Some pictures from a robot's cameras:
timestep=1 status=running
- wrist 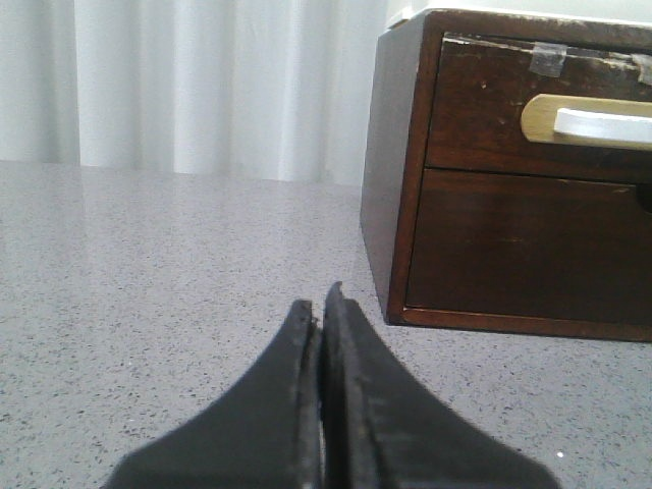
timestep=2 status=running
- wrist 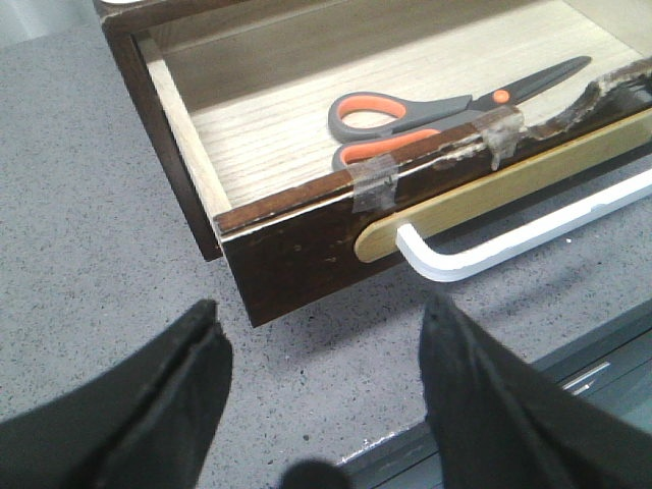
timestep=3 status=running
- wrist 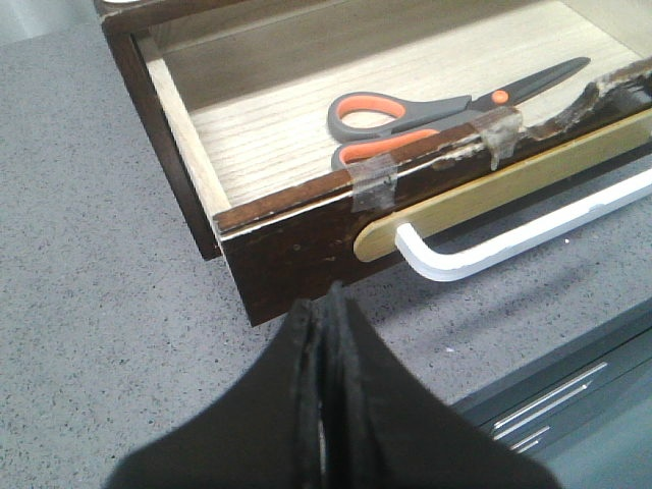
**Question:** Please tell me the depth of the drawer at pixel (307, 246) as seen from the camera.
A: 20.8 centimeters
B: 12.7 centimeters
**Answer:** A

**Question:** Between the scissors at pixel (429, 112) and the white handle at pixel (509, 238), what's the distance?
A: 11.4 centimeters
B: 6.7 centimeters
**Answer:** A

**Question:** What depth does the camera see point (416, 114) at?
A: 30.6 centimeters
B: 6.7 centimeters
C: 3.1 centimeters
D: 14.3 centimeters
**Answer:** A

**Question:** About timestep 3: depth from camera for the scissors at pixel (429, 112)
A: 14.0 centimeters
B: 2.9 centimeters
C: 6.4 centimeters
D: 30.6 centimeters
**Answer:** D

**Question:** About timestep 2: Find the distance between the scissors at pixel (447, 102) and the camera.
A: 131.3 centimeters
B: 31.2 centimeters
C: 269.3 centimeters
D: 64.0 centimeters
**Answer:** B

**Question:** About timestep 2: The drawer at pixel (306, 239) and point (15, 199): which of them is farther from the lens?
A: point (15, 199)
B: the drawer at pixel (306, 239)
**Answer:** A

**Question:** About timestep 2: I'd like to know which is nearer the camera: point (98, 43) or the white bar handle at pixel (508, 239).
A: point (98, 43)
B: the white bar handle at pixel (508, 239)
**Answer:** B

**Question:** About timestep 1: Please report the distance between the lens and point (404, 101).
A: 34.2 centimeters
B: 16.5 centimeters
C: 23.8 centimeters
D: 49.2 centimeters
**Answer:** A

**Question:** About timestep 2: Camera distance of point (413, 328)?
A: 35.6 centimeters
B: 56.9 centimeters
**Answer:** A

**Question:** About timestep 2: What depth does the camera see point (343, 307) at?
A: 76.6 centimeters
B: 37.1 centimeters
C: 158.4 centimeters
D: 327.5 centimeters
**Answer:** B

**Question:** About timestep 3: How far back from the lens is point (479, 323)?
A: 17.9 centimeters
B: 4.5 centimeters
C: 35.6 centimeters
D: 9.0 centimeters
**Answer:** C

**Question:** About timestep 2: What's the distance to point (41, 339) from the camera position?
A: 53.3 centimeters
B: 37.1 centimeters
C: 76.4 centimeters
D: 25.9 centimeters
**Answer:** B

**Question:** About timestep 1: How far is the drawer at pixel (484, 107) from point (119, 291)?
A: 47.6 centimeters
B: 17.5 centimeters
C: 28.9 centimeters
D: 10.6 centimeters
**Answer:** C

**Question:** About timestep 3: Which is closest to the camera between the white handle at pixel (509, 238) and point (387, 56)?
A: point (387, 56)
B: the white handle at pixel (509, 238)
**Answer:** B

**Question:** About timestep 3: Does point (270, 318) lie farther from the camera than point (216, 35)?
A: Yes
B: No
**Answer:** B

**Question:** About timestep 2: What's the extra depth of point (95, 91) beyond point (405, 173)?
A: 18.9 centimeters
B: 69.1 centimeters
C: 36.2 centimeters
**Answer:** C

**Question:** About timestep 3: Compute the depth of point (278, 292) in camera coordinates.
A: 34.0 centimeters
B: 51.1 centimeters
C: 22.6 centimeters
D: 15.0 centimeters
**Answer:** C

